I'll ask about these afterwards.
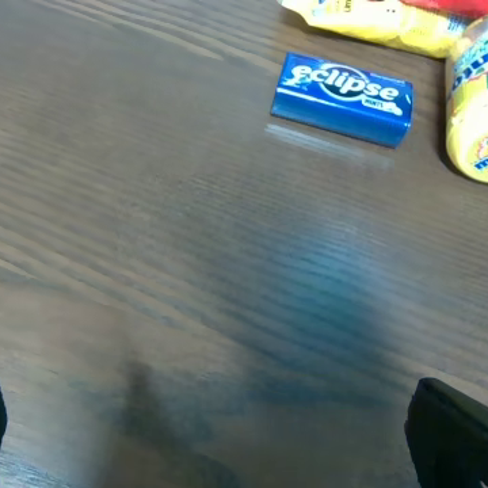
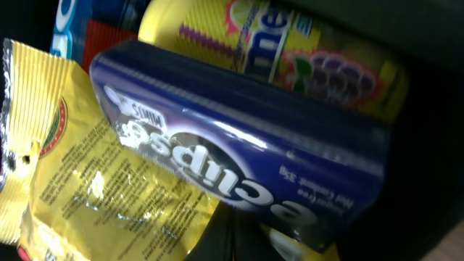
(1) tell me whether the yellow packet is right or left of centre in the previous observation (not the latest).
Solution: right
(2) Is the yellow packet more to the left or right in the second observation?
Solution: left
